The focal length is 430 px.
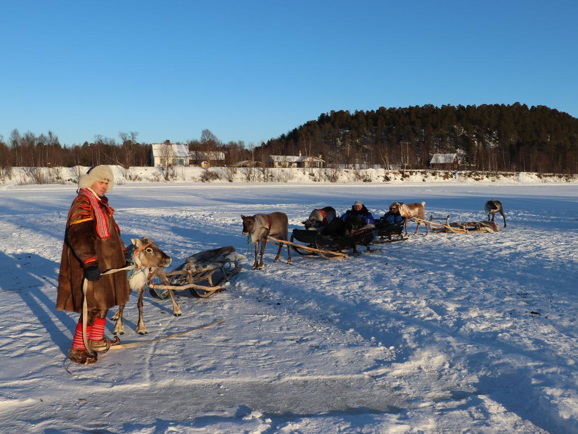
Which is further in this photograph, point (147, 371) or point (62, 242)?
point (62, 242)

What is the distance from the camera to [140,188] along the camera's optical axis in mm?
35669

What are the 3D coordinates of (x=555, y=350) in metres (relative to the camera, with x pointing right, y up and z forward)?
(2.78, -1.38, 4.45)

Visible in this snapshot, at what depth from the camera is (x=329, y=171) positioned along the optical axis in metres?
52.1

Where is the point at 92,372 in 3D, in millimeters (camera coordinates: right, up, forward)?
(-1860, -1471, 4120)

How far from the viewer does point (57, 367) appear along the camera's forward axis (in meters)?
4.20

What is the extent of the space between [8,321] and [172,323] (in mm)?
2036

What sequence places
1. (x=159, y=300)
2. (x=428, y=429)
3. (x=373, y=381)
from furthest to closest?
(x=159, y=300), (x=373, y=381), (x=428, y=429)

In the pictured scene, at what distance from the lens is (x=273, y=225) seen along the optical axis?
8.87 metres

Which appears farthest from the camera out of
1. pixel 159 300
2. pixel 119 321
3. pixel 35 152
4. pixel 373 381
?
pixel 35 152

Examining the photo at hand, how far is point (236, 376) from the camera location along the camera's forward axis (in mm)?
4067

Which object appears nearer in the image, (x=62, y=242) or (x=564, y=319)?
(x=564, y=319)

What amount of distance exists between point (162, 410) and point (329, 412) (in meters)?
1.33

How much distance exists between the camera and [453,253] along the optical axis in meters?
9.61

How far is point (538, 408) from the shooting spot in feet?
11.5

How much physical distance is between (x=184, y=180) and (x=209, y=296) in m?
43.2

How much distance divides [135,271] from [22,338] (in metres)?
1.46

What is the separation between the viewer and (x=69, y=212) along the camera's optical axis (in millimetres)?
4155

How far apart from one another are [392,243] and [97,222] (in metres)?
8.55

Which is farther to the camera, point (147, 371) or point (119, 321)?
point (119, 321)

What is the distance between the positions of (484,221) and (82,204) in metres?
12.4

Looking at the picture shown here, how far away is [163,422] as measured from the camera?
327cm

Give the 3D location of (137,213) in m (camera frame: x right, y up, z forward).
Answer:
(-6.38, 0.15, 18.34)
